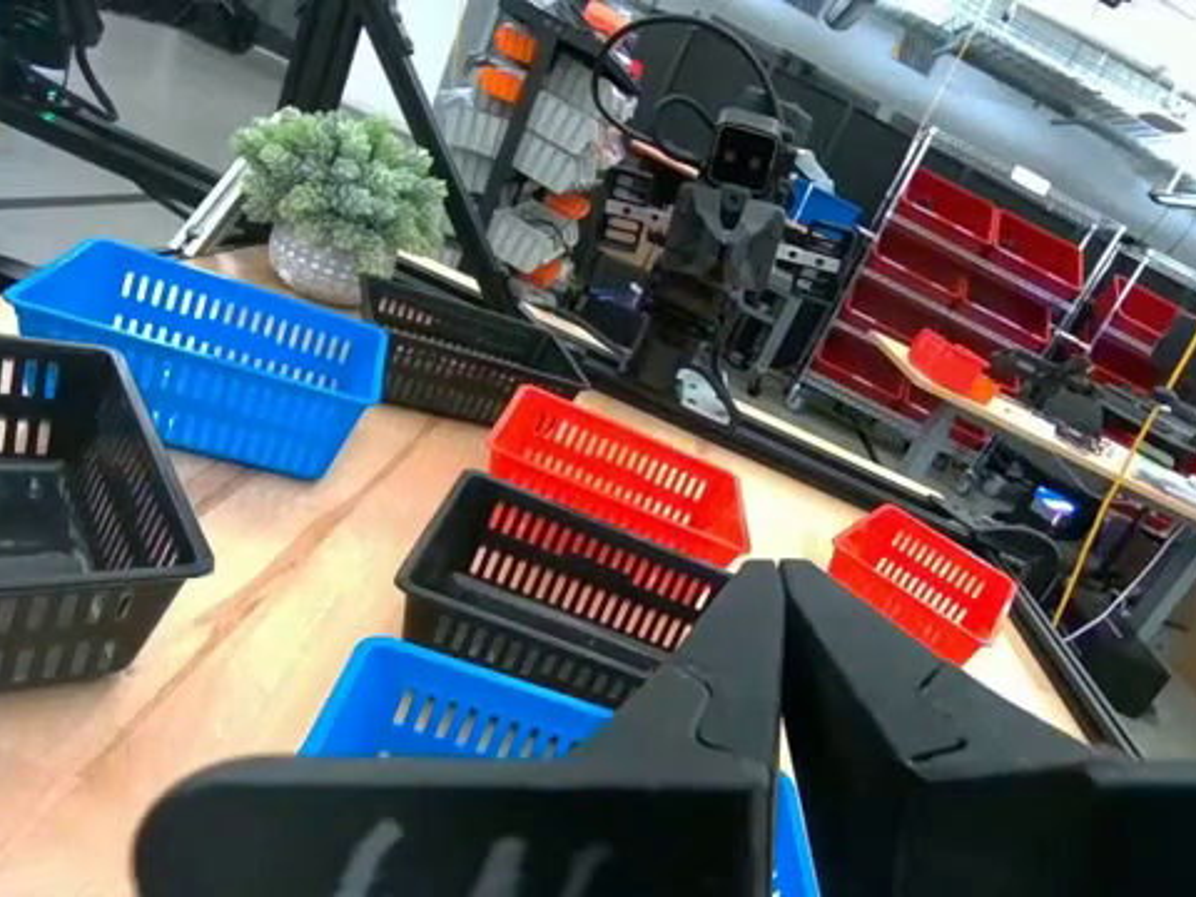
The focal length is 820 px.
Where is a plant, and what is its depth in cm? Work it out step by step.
Pixel: (340, 183)
Edges: (312, 241), (371, 117)
Apparent span = sqrt((371 - 312)^2 + (241 - 117)^2) = 137 px
Physical span ≈ 10.5 cm
Distance from the camera = focal length * physical span / apparent span = 820 * 10.5 / 137 = 62.8 cm
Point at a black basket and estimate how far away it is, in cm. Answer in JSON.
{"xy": [53, 549], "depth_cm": 29.5}
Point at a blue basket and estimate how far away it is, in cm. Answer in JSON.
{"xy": [280, 389], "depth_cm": 37.4}
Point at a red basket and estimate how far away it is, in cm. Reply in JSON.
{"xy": [584, 444], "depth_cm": 52.1}
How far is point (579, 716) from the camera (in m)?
0.260
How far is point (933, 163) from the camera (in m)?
4.454
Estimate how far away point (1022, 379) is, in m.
3.272
